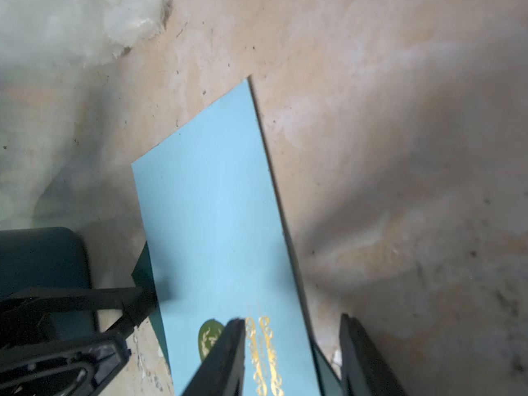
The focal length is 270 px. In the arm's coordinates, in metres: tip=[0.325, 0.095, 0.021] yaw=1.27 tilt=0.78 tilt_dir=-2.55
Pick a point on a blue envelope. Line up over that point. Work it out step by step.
Blue envelope: pixel (219, 215)
Where the gripper would land: (310, 316)
Error right in the picture: about -0.052 m
Error up in the picture: about 0.033 m
Picture right, in the arm's axes = (cos(yaw), sin(yaw)) = (cos(1.27), sin(1.27)) = (0.296, 0.955)
Picture up, in the arm's axes = (-sin(yaw), cos(yaw)) = (-0.955, 0.296)
Move = error right * picture right + error up * picture up = -0.052 * (0.296, 0.955) + 0.033 * (-0.955, 0.296) = (-0.047, -0.040) m
New position = tip + move = (0.325, 0.095) + (-0.047, -0.040) = (0.278, 0.055) m
Length of the move = sqrt((-0.047)^2 + (-0.040)^2) = 0.062 m
Lined up to begin with (within 0.02 m)? 0.062 >= 0.02, so no
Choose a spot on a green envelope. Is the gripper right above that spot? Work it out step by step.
Green envelope: pixel (326, 368)
Where the gripper would land: (310, 316)
Error right in the picture: about 0.007 m
Error up in the picture: about -0.017 m
Picture right, in the arm's axes = (cos(yaw), sin(yaw)) = (cos(1.27), sin(1.27)) = (0.296, 0.955)
Picture up, in the arm's axes = (-sin(yaw), cos(yaw)) = (-0.955, 0.296)
Move = error right * picture right + error up * picture up = 0.007 * (0.296, 0.955) + (-0.017) * (-0.955, 0.296) = (0.018, 0.002) m
New position = tip + move = (0.325, 0.095) + (0.018, 0.002) = (0.343, 0.097) m
Length of the move = sqrt(0.018^2 + 0.002^2) = 0.018 m
Lined up (within 0.02 m)? 0.018 < 0.02, so yes
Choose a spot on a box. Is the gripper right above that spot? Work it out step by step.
Box: pixel (37, 257)
Where the gripper would land: (310, 316)
Error right in the picture: about -0.228 m
Error up in the picture: about -0.010 m, after correcting for the viewing angle (in raw pixels, the point is above the landing spot)
Picture right, in the arm's axes = (cos(yaw), sin(yaw)) = (cos(1.27), sin(1.27)) = (0.296, 0.955)
Picture up, in the arm's axes = (-sin(yaw), cos(yaw)) = (-0.955, 0.296)
Move = error right * picture right + error up * picture up = -0.228 * (0.296, 0.955) + (-0.010) * (-0.955, 0.296) = (-0.058, -0.221) m
New position = tip + move = (0.325, 0.095) + (-0.058, -0.221) = (0.267, -0.126) m
Length of the move = sqrt((-0.058)^2 + (-0.221)^2) = 0.228 m
Lined up (within 0.02 m)? 0.228 >= 0.02, so no
